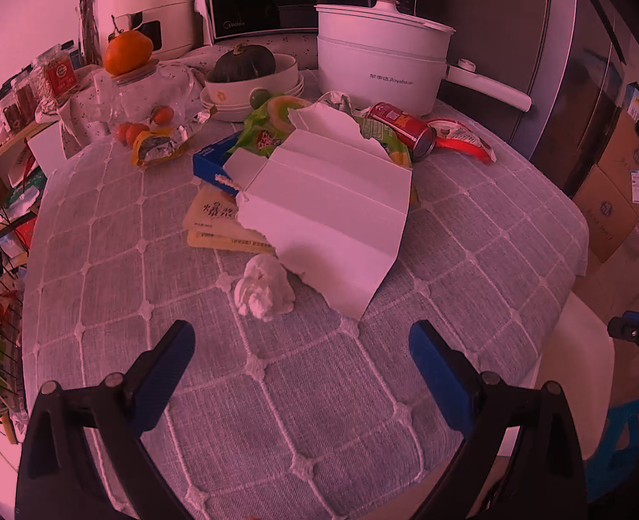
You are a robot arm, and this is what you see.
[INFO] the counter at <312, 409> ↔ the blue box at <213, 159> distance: 211 millimeters
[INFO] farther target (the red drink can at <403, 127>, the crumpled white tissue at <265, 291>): the red drink can
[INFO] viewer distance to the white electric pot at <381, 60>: 283 millimeters
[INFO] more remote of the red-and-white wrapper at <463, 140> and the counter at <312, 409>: the red-and-white wrapper
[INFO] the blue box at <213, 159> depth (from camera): 207 millimeters
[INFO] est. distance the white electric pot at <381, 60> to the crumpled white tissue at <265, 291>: 341 millimeters
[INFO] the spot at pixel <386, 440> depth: 136 millimeters
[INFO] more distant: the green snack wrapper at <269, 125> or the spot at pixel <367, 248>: the green snack wrapper at <269, 125>
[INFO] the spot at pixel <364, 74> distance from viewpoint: 309 millimeters
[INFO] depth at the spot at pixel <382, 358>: 170 millimeters
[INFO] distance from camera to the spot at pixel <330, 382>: 159 millimeters
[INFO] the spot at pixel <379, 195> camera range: 202 millimeters
